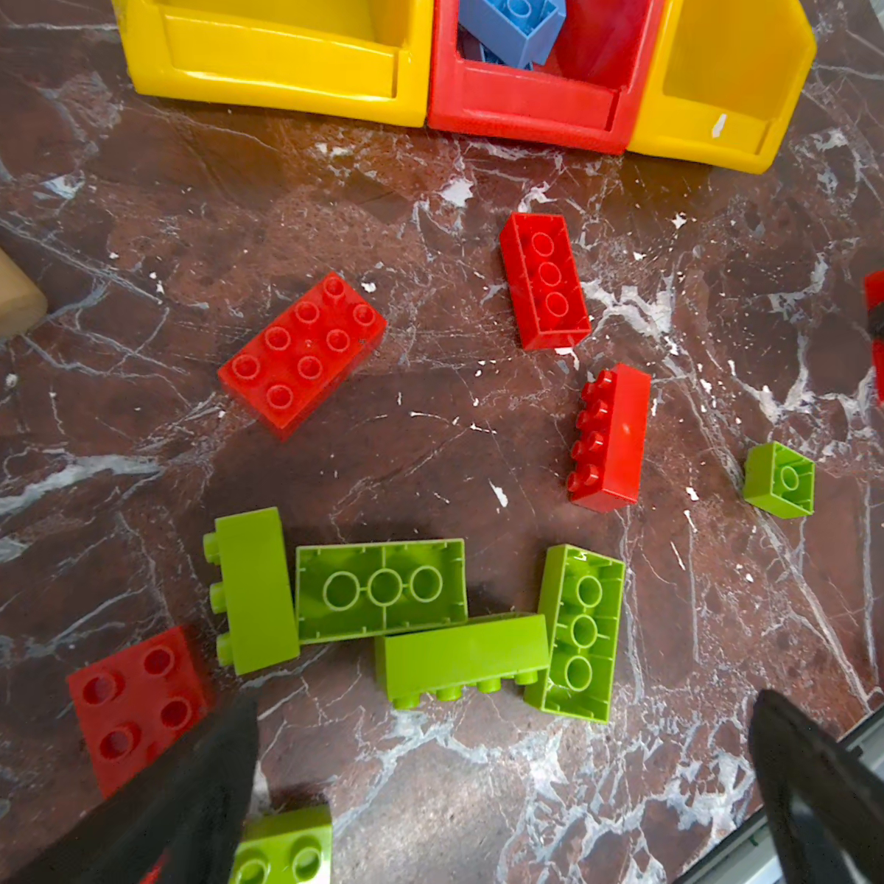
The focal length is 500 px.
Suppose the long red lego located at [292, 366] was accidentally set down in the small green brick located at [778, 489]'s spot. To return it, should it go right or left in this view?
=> left
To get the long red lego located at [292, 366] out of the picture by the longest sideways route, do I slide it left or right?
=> right
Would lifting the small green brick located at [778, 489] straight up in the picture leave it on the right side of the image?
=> yes
